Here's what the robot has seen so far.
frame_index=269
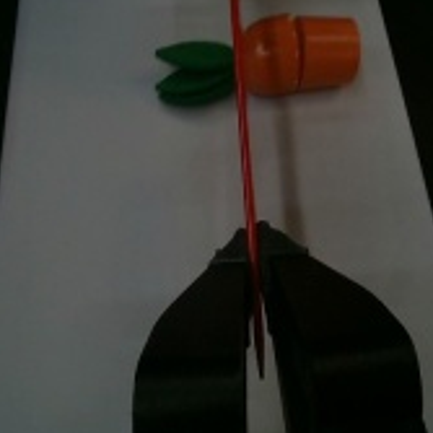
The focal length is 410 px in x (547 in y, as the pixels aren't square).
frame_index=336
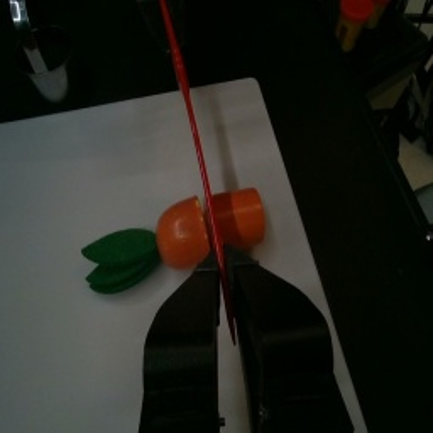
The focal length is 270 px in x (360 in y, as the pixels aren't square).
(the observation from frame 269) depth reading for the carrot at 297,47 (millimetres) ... 259
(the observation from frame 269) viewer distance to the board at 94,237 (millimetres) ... 258
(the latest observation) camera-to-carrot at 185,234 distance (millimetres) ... 191
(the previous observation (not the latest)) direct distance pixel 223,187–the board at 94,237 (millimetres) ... 84
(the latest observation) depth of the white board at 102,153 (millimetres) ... 254
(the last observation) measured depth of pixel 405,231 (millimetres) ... 237
